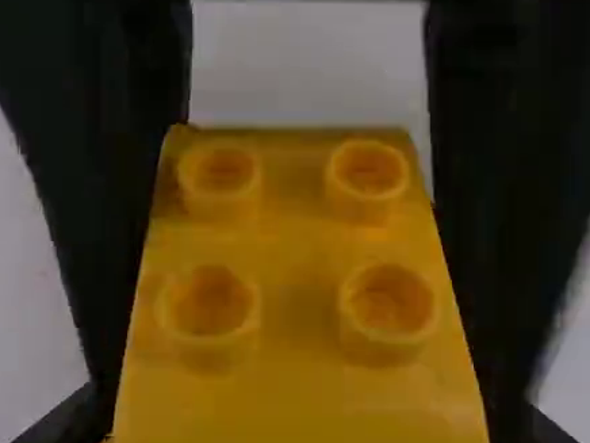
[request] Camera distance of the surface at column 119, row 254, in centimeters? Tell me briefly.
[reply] About 6 cm.
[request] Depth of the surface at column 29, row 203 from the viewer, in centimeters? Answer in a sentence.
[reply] It's roughly 13 cm from the lens.
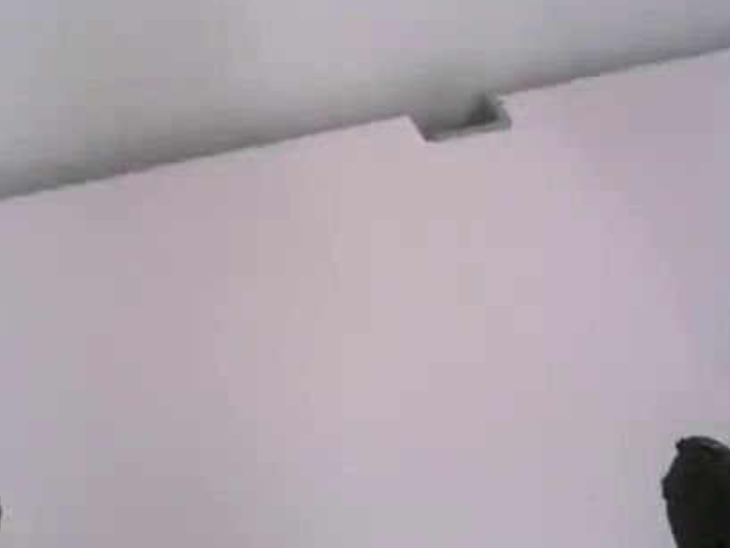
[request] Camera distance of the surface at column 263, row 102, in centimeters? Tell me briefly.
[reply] About 46 cm.
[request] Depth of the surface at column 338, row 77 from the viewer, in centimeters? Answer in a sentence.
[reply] It's roughly 47 cm from the lens.
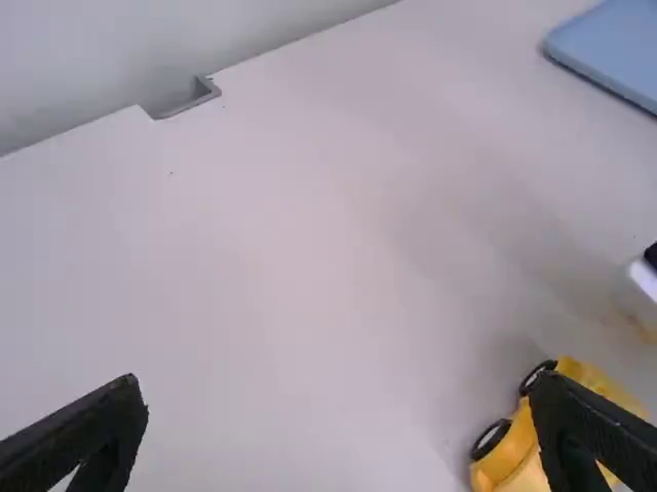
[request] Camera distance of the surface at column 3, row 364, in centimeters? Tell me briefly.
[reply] About 21 cm.
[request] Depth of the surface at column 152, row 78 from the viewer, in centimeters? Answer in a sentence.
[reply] It's roughly 36 cm from the lens.
